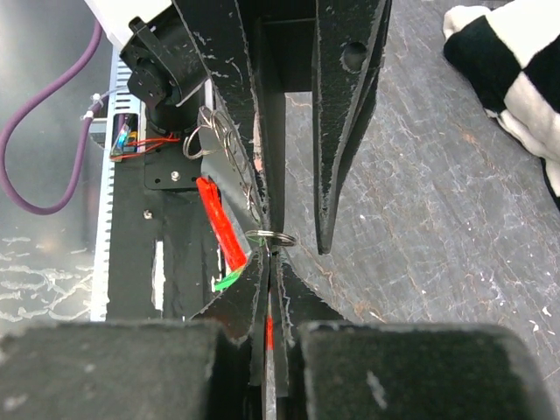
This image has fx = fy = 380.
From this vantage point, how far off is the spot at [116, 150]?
about 42.1cm
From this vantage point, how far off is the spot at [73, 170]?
about 41.8cm
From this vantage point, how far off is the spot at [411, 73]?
about 54.3cm
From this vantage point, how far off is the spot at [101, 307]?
about 36.3cm
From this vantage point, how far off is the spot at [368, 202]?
about 45.0cm
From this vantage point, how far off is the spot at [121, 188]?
about 41.4cm
